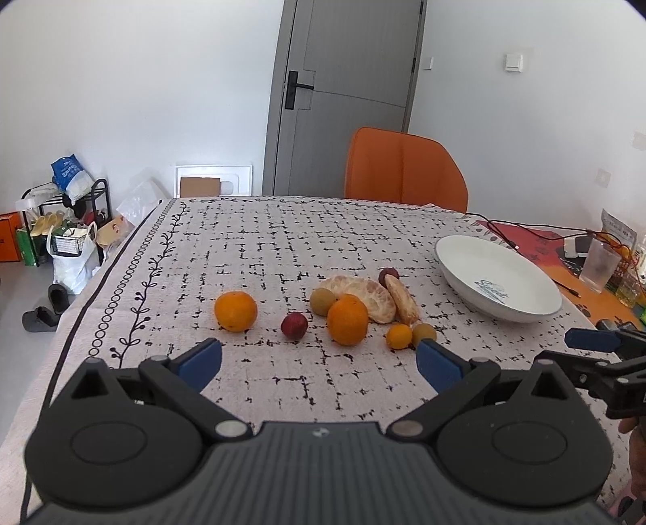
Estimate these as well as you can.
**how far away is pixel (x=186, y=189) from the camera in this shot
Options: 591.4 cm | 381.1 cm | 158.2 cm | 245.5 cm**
158.2 cm

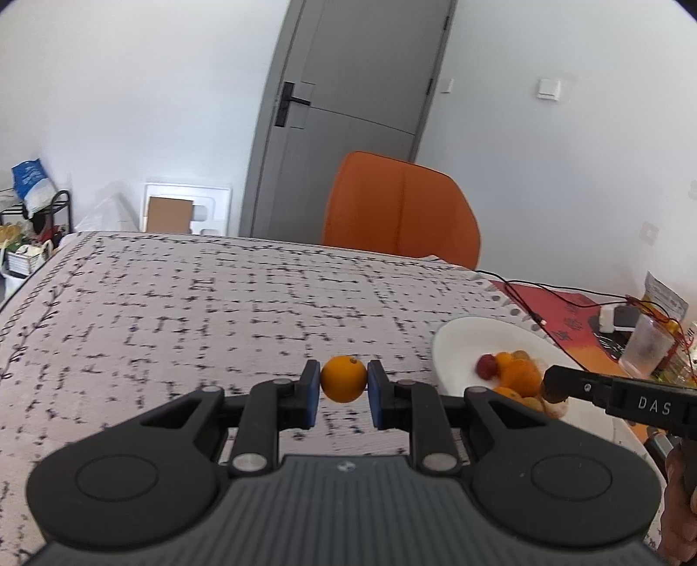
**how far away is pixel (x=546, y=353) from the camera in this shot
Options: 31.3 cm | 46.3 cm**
31.3 cm

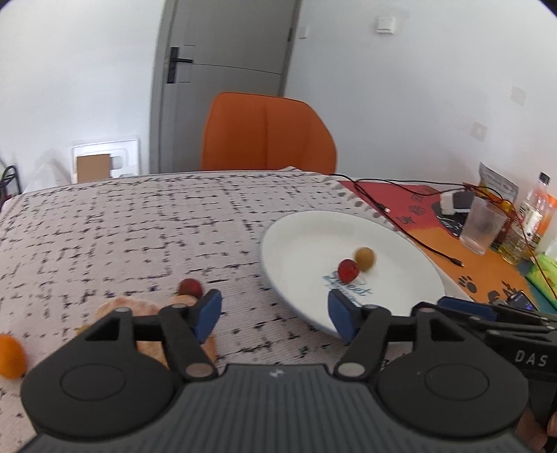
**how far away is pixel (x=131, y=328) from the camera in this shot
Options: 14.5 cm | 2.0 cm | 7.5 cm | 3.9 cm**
7.5 cm

